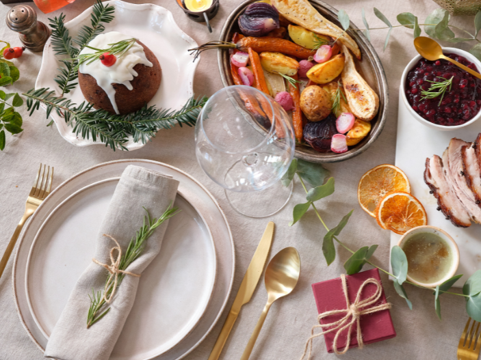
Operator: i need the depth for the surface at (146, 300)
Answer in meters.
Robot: approximately 0.703 m
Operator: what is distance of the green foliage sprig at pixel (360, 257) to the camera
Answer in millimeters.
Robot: approximately 688 mm
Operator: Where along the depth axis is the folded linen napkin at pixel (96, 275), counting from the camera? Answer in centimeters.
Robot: approximately 68.3 cm
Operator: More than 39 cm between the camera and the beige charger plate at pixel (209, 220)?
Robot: yes
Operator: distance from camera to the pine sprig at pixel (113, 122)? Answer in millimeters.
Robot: approximately 747 mm
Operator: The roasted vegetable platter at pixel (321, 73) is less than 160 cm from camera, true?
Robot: yes
